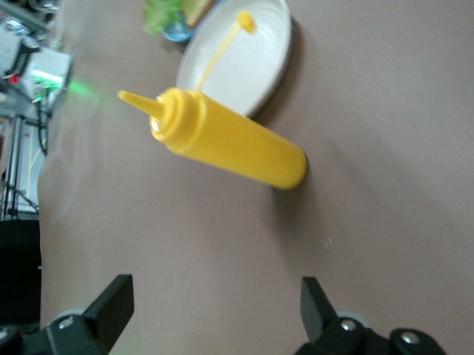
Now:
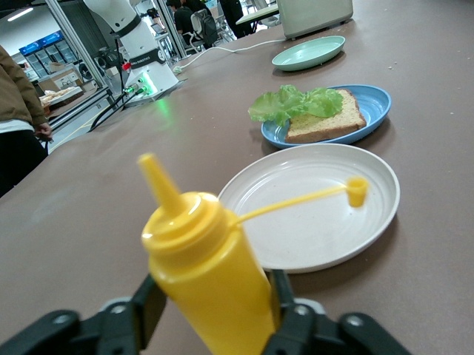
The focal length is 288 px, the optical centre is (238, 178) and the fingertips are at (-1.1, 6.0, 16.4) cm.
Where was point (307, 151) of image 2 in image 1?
[211, 27]
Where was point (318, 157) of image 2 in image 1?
[221, 26]
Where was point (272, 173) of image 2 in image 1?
[199, 62]
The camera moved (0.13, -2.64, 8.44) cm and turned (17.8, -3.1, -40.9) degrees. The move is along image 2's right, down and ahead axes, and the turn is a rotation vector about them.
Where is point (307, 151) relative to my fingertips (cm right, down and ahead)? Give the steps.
In image 1: (211, 27)
Lens distortion: small, but there's too little parallax to triangulate reliably
Estimated depth ~ 38.0 cm
Right of the camera = (x - centre x) * depth / focal length = (307 - 238) * 38.0 / 288 = 9.1 cm
Down from the camera = (y - centre y) * depth / focal length = (151 - 178) * 38.0 / 288 = -3.6 cm
From the fingertips = (right, down, depth) - fingertips = (9.1, -3.6, 38.0) - (-1.1, 6.0, 16.4) = (10.2, -9.6, 21.6) cm
Between the fingers? no
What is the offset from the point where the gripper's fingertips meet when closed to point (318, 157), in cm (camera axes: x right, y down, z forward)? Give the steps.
In image 1: (221, 26)
Lens distortion: small, but there's too little parallax to triangulate reliably
Estimated depth ~ 37.1 cm
Right of the camera = (x - centre x) * depth / focal length = (318 - 238) * 37.1 / 288 = 10.3 cm
Down from the camera = (y - centre y) * depth / focal length = (157 - 178) * 37.1 / 288 = -2.7 cm
From the fingertips = (right, down, depth) - fingertips = (10.3, -2.7, 37.1) - (-1.1, 6.0, 16.4) = (11.4, -8.7, 20.7) cm
Between the fingers? no
